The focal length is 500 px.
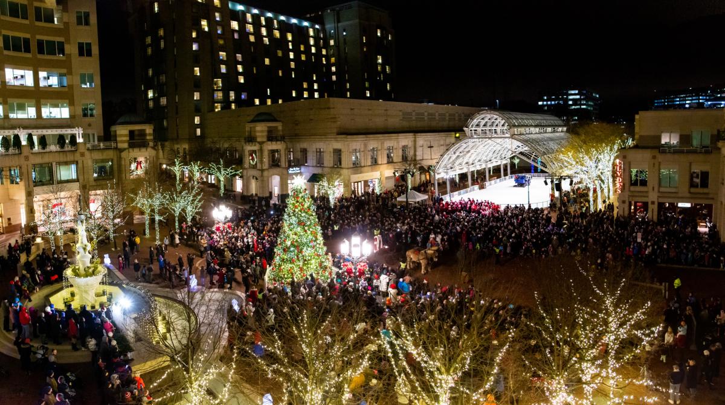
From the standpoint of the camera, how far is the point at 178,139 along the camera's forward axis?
68.7m

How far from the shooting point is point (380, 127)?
179 ft

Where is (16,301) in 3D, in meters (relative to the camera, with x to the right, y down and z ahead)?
(-11.47, 3.28, 16.44)

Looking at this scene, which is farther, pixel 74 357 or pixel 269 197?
pixel 269 197

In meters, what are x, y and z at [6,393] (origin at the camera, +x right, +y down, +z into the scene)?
(-9.20, 4.94, 12.85)

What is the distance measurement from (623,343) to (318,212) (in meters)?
22.7

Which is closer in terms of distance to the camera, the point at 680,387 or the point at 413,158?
the point at 680,387

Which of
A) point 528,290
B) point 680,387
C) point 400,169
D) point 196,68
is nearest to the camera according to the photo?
point 680,387

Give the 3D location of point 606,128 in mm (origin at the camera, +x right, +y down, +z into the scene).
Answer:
(22838, -6962, 46531)

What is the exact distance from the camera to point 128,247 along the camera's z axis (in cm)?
2788

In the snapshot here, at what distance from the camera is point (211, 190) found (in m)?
51.9

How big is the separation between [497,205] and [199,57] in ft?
168

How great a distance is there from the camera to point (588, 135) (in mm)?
44062

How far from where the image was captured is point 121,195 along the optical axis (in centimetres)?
3734

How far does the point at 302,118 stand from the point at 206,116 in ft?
76.3

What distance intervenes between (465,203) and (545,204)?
9.64 meters

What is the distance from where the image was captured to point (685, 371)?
41.2ft

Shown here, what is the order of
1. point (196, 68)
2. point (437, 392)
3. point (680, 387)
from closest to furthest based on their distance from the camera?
1. point (437, 392)
2. point (680, 387)
3. point (196, 68)

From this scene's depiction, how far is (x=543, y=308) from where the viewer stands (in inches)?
618

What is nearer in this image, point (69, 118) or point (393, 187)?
point (69, 118)

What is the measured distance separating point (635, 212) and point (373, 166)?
2408 cm

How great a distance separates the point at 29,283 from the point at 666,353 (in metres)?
23.5

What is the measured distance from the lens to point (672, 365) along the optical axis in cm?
1380
